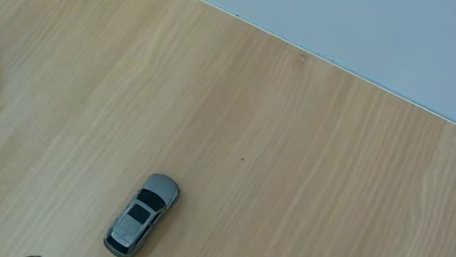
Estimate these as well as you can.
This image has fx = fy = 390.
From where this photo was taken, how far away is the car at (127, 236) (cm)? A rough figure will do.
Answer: 27
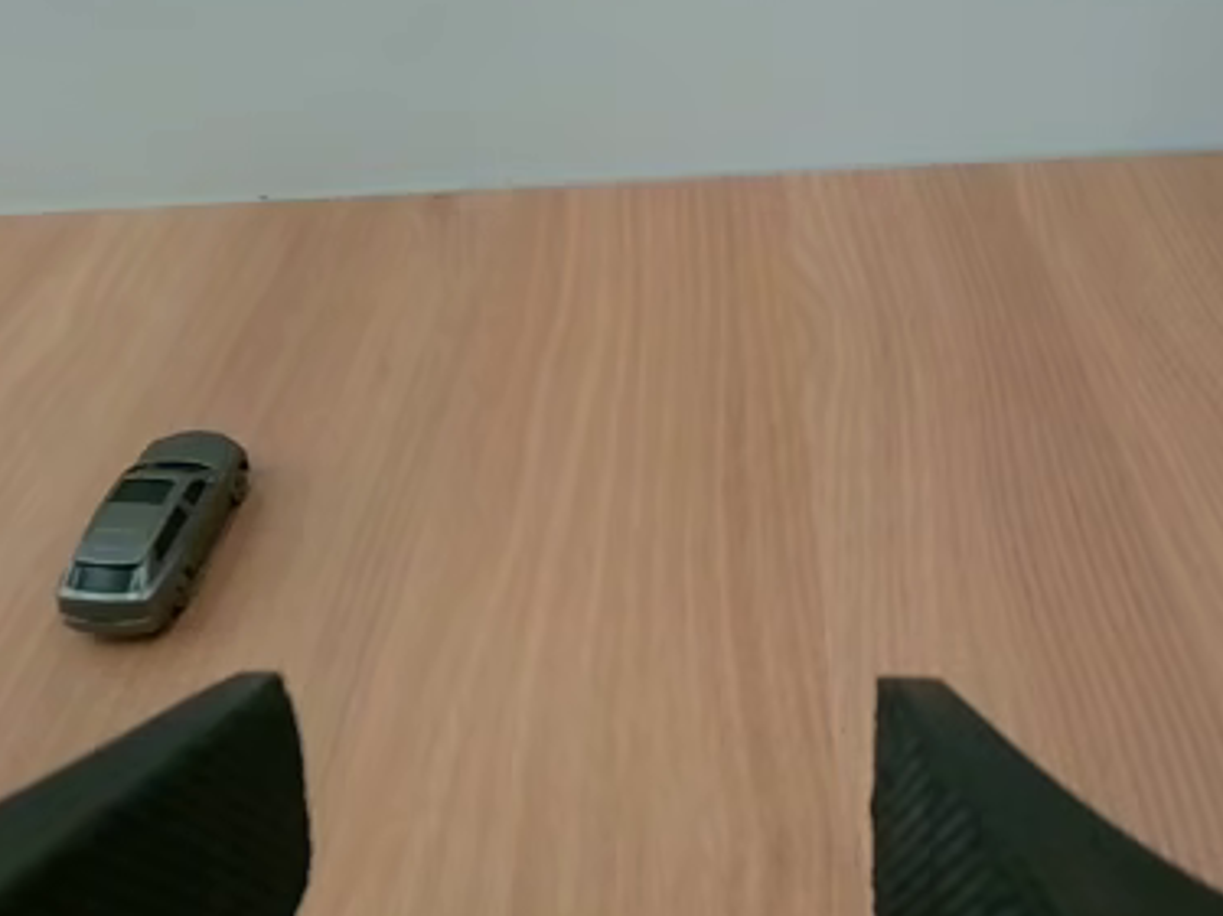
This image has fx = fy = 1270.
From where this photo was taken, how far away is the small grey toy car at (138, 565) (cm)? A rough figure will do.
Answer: 30
